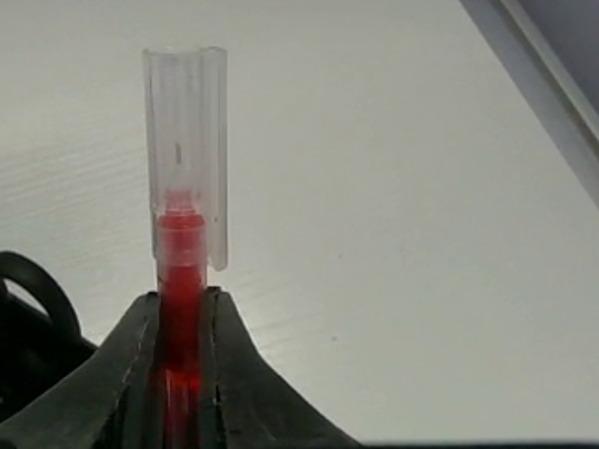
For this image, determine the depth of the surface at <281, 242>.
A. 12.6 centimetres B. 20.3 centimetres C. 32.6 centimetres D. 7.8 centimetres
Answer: C
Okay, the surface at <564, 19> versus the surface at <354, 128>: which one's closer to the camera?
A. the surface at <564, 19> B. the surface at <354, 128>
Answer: B
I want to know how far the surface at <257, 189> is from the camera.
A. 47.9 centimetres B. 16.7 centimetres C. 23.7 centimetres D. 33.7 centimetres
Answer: D
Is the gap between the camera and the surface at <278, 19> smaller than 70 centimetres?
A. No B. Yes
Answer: B
